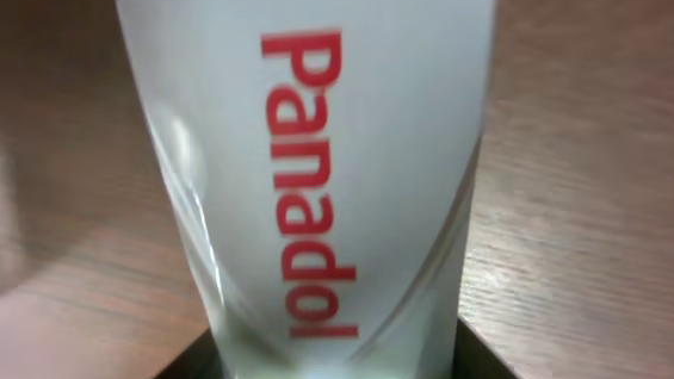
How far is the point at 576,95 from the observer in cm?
9.4

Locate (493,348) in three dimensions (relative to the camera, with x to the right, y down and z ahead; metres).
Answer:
(0.053, 0.054, 0.131)

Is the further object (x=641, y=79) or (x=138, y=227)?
(x=138, y=227)

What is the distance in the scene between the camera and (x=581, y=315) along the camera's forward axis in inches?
4.84

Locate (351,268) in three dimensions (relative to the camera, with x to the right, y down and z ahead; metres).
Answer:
(0.002, 0.014, 0.067)

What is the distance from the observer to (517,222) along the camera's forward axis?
0.110 meters

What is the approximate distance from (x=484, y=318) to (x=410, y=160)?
85mm

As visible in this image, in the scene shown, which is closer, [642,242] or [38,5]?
[38,5]

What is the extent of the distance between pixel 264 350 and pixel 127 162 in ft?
0.230

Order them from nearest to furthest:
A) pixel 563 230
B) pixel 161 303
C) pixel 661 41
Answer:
pixel 661 41 < pixel 563 230 < pixel 161 303

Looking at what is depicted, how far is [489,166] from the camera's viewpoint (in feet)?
0.337

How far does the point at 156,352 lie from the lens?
0.143 metres

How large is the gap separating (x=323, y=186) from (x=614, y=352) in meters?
0.126

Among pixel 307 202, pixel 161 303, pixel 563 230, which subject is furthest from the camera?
pixel 161 303

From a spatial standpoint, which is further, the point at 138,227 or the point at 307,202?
the point at 138,227

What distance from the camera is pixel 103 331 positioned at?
0.460 feet

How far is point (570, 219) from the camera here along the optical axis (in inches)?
4.27

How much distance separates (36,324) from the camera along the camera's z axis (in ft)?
0.463

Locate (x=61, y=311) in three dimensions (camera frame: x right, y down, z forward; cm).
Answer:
(-10.2, 4.5, 13.7)

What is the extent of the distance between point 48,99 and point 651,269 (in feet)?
0.576

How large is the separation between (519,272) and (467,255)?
0.057ft

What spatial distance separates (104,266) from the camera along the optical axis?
0.412 ft

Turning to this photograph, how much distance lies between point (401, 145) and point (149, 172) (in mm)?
79
